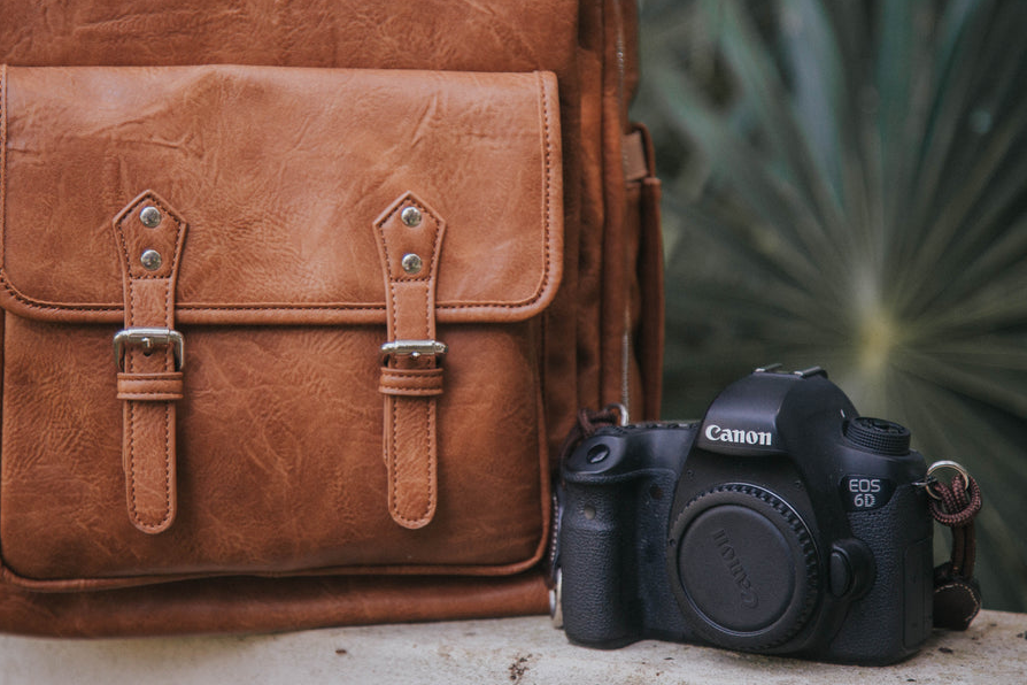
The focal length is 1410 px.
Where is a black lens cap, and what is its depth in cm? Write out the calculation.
Pixel: (742, 568)
Endpoints: (712, 490), (774, 646)
Apparent size = sqrt((774 - 712)^2 + (646 - 490)^2) = 168 px
Real size ≈ 6.3 cm
Distance from the camera = focal length * real size / apparent size = 1410 * 6.3 / 168 = 52.9 cm
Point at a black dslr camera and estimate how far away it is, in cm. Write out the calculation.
Pixel: (751, 528)
Endpoints: (562, 531), (932, 531)
Apparent size = 932 - 562 = 370 px
Real size ≈ 14.0 cm
Distance from the camera = focal length * real size / apparent size = 1410 * 14.0 / 370 = 53.4 cm
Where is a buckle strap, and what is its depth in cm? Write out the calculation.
Pixel: (148, 356)
Endpoints: (148, 192), (151, 533)
Apparent size = sqrt((151 - 148)^2 + (533 - 192)^2) = 341 px
Real size ≈ 13.7 cm
Distance from the camera = focal length * real size / apparent size = 1410 * 13.7 / 341 = 56.6 cm
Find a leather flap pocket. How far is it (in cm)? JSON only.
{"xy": [269, 320], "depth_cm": 57.3}
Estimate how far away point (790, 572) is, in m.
0.517
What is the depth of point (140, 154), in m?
0.572
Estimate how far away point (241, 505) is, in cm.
57.7
